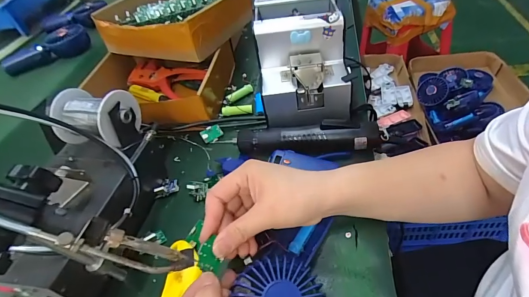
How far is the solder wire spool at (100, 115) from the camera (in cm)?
35.9
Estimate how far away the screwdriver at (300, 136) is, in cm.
43.2
